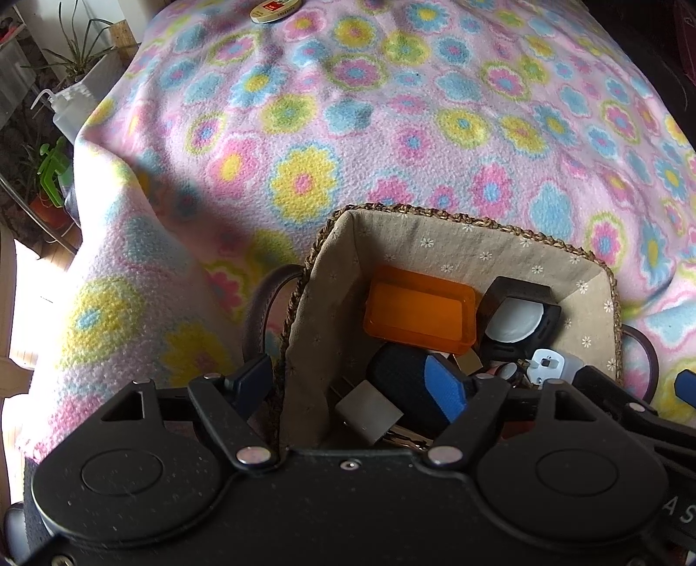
| sensor-to-surface at (348, 87) distance (cm) | 27.8 |
| the grey block at pixel (370, 414) depth (cm) | 21.4 |
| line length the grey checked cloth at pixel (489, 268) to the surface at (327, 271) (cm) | grey checked cloth not found |
| the orange translucent tray distance from viewpoint (cm) | 25.0 |
